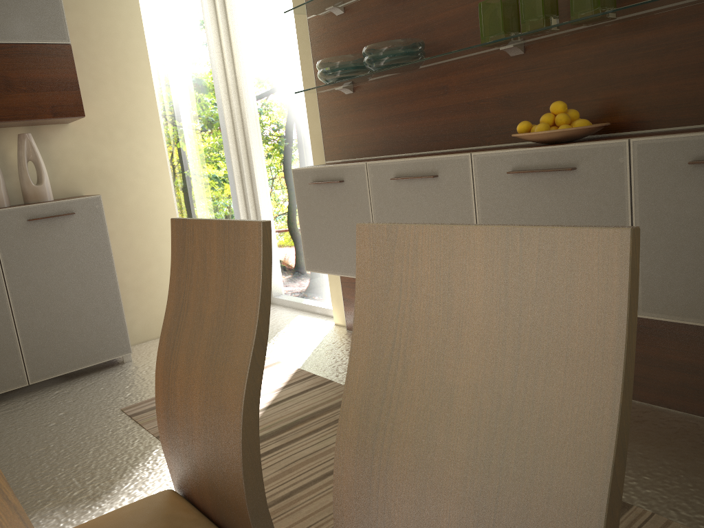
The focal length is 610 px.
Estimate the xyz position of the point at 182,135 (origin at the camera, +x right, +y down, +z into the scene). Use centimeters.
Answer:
(-119, -90, 428)

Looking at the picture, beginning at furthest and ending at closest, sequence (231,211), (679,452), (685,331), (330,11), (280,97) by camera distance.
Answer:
1. (231,211)
2. (280,97)
3. (330,11)
4. (685,331)
5. (679,452)

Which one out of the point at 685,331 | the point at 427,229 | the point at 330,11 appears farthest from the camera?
the point at 330,11

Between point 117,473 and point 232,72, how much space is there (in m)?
3.01

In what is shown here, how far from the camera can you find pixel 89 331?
11.6ft

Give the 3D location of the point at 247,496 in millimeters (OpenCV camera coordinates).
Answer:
(-168, 373, 979)

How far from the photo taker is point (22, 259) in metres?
3.28

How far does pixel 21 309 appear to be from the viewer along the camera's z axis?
10.8ft

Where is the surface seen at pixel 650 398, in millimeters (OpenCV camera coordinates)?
(1153, 519, 2354)

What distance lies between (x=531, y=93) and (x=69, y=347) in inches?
110

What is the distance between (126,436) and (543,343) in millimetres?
2462

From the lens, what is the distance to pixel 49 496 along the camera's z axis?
7.30 feet

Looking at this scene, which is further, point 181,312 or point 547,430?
point 181,312

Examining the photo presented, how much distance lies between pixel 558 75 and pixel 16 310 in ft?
9.61

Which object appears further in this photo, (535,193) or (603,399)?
(535,193)

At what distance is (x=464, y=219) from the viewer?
2432 mm

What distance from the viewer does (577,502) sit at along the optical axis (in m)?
0.55

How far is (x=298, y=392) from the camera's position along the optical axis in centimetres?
289

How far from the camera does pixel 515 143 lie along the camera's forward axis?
257cm

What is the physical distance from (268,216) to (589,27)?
283cm

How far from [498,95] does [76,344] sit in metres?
2.65

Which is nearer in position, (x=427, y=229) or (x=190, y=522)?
(x=427, y=229)

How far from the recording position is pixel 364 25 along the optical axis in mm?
3117
